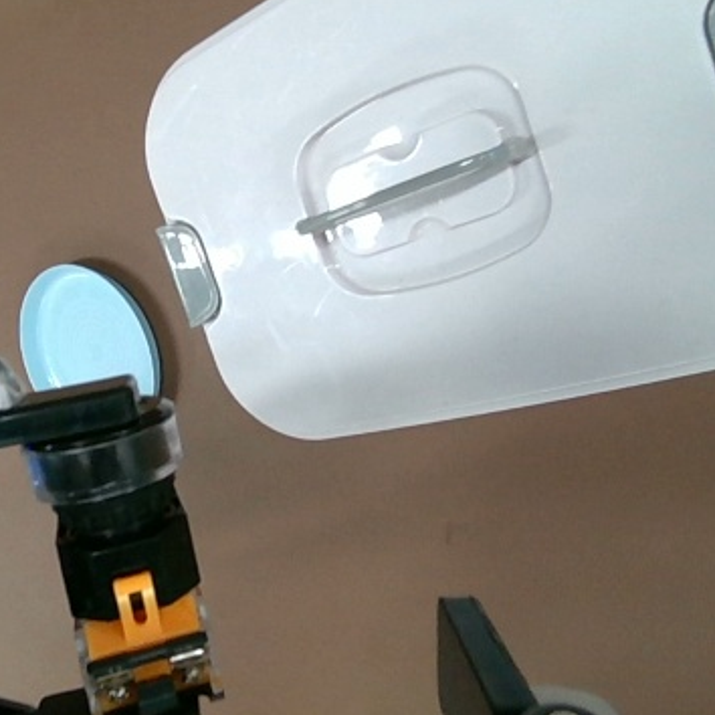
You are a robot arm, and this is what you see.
Q: Give a pixel on the orange switch, and its distance along the optical axis in centimeters.
A: (x=124, y=550), 18.1 cm
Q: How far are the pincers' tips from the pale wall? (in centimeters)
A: Not in this picture.
